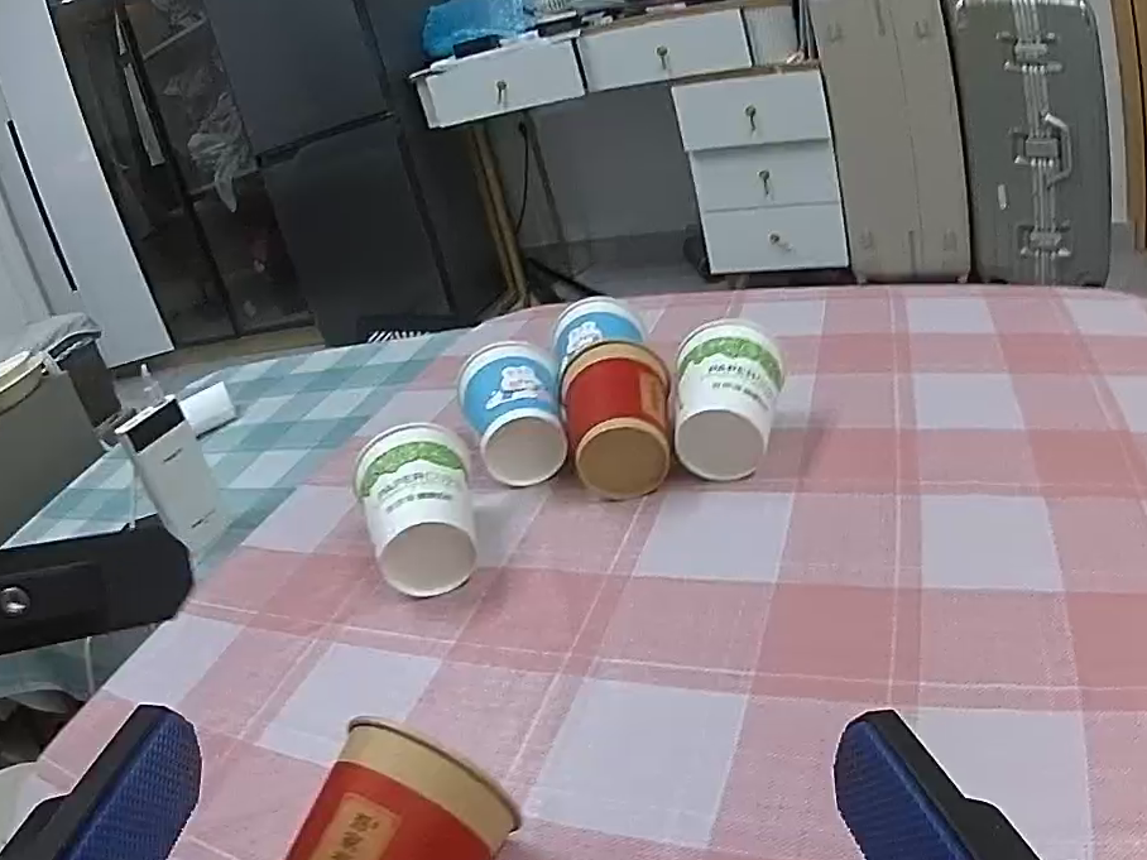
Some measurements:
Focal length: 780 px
The cloth @ 1018,523 is how far from the camera? No need to be exact.

Maybe 35 cm.

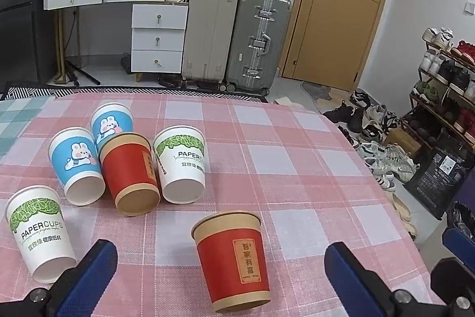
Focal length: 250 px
The white cup @ 178,148 is how far from the camera? No need to be exact.

Maybe 31 cm.

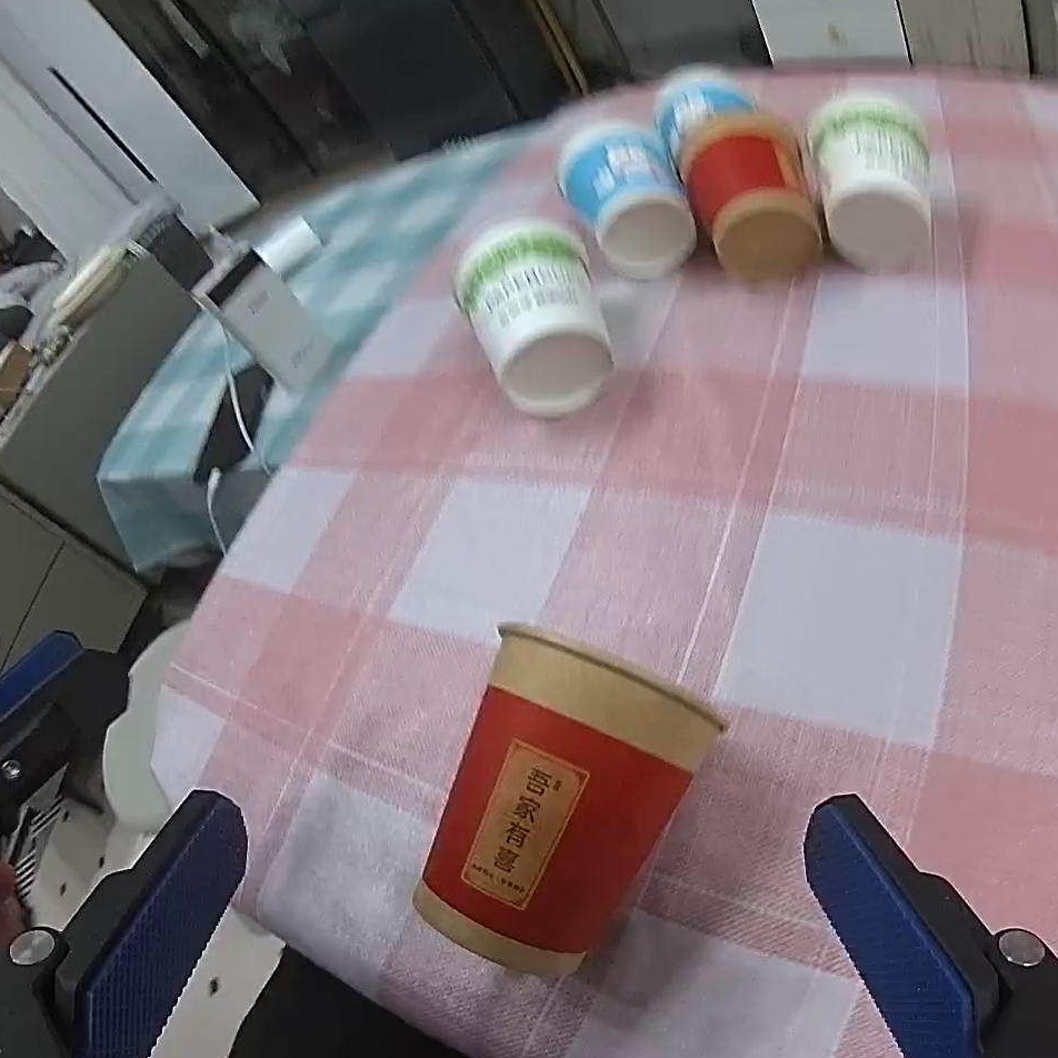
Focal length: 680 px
The cloth @ 1008,540 is how far from the camera? No need to be exact.

Maybe 20 cm.

